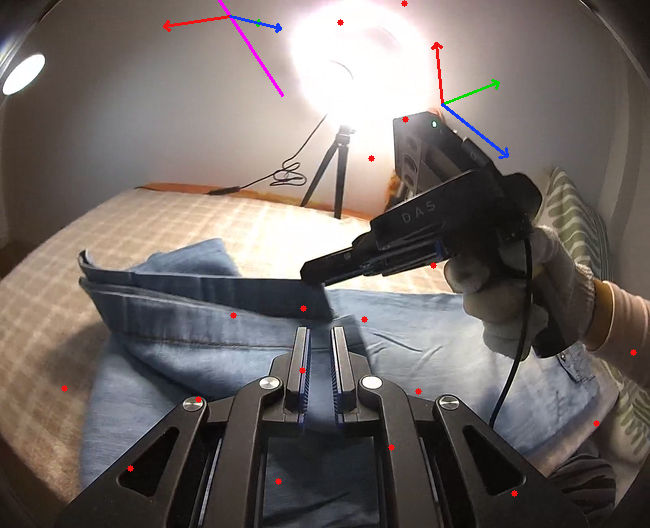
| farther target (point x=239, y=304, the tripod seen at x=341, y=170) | the tripod seen at x=341, y=170 |
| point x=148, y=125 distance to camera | 0.410 metres |
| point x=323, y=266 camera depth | 0.165 metres |
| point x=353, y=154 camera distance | 0.510 metres |
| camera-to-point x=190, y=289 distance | 0.158 metres |
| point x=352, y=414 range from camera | 0.069 metres |
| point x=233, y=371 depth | 0.123 metres |
